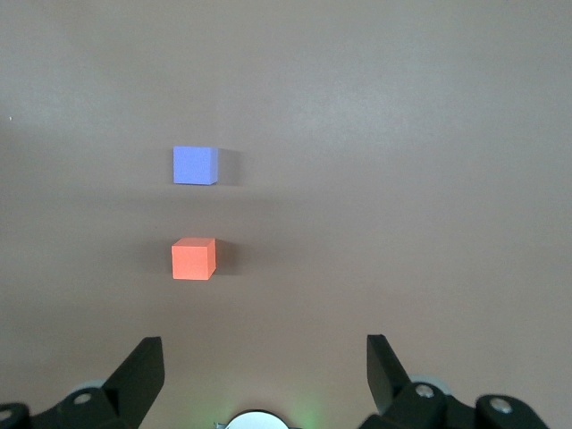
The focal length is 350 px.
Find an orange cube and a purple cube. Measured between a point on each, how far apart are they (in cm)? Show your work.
Orange cube: pixel (193, 258), depth ~ 59.5 cm
Purple cube: pixel (195, 165), depth ~ 55.9 cm
Difference in the image plane ~ 15.5 cm
Depth difference = 59.5 - 55.9 = 3.6 cm
Total distance = sqrt(difference in the image plane**2 + depth difference**2) = sqrt(15.5**2 + 3.6**2) = 15.9 cm
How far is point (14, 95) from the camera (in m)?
0.61
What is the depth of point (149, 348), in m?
0.14
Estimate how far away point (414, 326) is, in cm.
67.3
